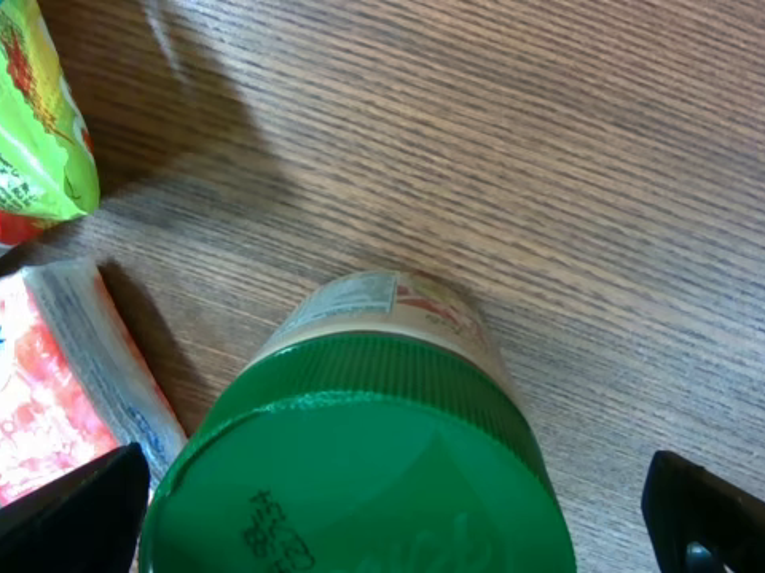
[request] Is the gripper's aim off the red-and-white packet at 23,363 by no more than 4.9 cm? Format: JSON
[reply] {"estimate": false}
